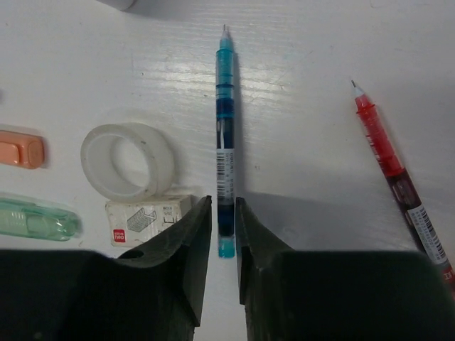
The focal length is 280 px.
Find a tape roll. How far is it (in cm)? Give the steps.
Pixel: (100, 167)
Edges: (82, 166), (172, 159)
Size in pixels = sqrt((172 - 82)^2 + (166 - 159)^2) = 90 px
Physical size: about 5.6 cm
Distance from the camera = focal length * physical size / size in pixels = 280 * 5.6 / 90 = 17.4 cm
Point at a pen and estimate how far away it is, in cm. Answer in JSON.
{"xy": [400, 184], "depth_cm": 12.9}
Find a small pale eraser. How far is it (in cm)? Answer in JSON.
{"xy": [135, 223], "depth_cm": 17.1}
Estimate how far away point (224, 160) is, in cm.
14.7
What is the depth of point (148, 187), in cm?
15.9
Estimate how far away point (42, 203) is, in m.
0.21
